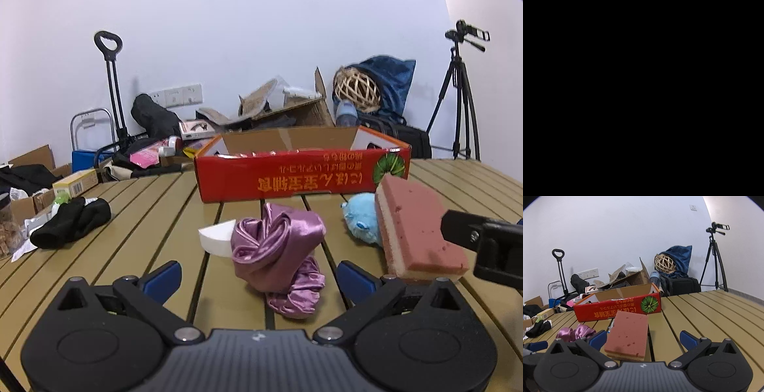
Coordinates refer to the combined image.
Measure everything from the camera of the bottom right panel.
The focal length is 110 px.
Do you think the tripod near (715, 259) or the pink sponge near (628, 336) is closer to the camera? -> Of the pink sponge near (628, 336) and the tripod near (715, 259), the one nearer the lens is the pink sponge.
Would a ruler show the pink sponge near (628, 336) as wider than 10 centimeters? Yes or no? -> no
